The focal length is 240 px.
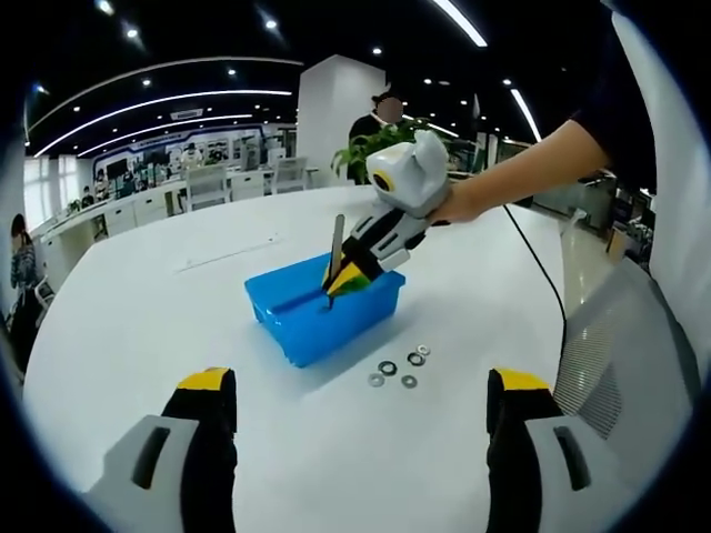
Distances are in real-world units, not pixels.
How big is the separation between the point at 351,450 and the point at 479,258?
48.5 centimetres

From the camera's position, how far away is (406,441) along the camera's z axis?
0.151 m

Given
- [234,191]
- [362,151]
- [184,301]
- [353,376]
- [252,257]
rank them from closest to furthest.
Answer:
1. [353,376]
2. [184,301]
3. [252,257]
4. [362,151]
5. [234,191]

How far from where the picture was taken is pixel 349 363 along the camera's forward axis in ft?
0.753

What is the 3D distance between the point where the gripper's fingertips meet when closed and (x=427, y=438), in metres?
0.106

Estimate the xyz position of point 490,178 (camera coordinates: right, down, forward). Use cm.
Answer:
(15.2, -10.4, 23.0)

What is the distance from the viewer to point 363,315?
259 mm

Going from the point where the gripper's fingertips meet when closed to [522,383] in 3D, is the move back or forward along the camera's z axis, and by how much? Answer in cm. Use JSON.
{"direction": "back", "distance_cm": 4.0}

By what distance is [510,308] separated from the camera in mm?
323

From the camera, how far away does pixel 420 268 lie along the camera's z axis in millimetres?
436

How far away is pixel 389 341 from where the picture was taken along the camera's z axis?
26.2 cm

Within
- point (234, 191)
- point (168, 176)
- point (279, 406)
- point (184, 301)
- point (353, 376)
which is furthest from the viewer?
point (168, 176)

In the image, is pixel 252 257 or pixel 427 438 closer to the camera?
pixel 427 438

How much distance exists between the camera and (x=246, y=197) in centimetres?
237.2

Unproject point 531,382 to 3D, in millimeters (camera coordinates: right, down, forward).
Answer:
(76, 51, 74)

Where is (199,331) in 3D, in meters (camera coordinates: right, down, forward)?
(-0.206, 0.082, 0.240)

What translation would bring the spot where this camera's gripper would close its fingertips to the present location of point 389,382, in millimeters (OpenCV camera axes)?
(25, 55, 94)

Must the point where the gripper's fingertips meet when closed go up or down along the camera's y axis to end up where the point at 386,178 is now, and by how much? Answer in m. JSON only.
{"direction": "up", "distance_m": 0.145}

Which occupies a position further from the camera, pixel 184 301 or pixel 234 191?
pixel 234 191

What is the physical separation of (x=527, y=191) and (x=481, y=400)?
239mm

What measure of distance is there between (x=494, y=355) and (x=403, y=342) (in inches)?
4.60

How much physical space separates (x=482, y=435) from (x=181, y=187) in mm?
2989

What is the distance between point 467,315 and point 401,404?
0.579 feet

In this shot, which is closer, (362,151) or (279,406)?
(279,406)

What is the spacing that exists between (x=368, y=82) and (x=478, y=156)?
2370mm

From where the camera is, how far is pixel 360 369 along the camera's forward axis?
22.3 centimetres

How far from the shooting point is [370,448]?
146 millimetres
